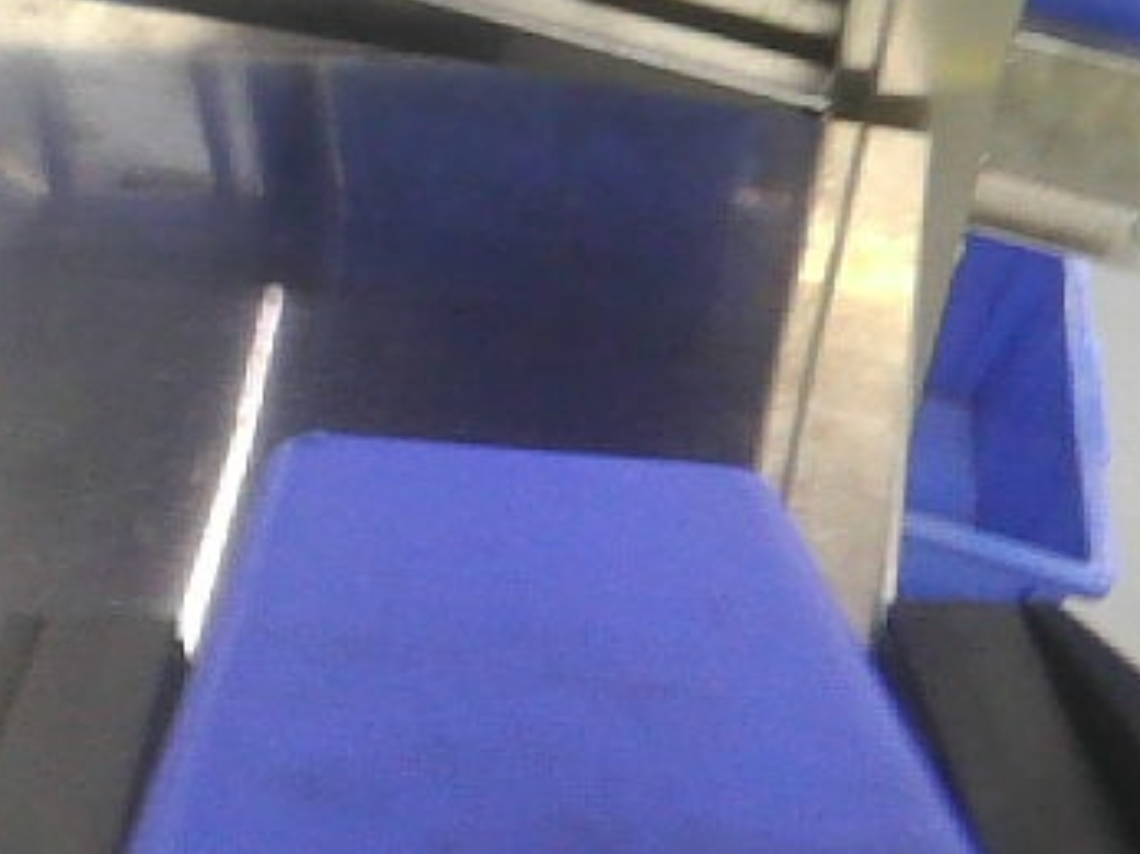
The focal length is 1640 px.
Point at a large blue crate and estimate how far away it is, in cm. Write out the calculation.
Position in the image: (550, 816)
Edge pixels: (152, 778), (934, 778)
Apparent size = 934 - 152 = 782 px
True size ≈ 4.0 cm
Depth = focal length · true size / apparent size = 1640 · 4.0 / 782 = 8.4 cm
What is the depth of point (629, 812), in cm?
8.2
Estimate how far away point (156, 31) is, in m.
0.666
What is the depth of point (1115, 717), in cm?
9.9
